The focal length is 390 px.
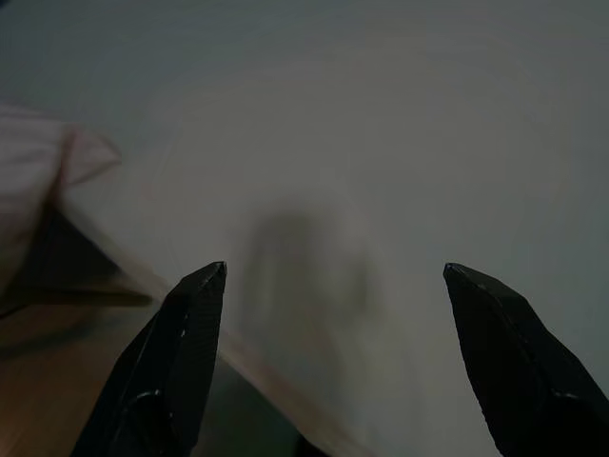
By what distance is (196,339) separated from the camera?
0.085m

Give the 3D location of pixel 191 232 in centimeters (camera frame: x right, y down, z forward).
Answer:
(-9.8, 0.8, 33.4)

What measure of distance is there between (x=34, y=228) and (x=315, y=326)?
299 millimetres

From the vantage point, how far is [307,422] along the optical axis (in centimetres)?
26.2

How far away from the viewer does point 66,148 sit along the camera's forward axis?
1.169 ft

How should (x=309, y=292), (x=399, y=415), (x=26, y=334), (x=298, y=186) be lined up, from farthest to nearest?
(x=26, y=334)
(x=298, y=186)
(x=309, y=292)
(x=399, y=415)

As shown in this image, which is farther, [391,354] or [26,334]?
[26,334]

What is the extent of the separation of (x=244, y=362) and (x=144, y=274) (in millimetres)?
124

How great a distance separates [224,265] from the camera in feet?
0.374

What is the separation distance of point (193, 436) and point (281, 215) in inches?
9.94

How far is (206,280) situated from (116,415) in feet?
0.129

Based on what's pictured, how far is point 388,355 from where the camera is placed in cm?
25.9

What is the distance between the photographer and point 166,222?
0.345m

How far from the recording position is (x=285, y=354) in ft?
0.914

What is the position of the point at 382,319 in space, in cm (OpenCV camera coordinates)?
(5.4, 6.7, 27.0)

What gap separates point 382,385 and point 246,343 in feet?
0.337

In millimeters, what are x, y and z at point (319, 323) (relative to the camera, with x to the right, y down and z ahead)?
(10, 72, 281)

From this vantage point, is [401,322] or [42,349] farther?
[42,349]

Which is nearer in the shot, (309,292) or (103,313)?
(309,292)

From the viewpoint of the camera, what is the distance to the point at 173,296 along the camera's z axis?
0.086 metres

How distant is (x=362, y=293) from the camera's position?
281mm

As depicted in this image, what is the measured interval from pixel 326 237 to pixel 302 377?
0.106m

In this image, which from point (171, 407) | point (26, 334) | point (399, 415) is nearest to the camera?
point (171, 407)
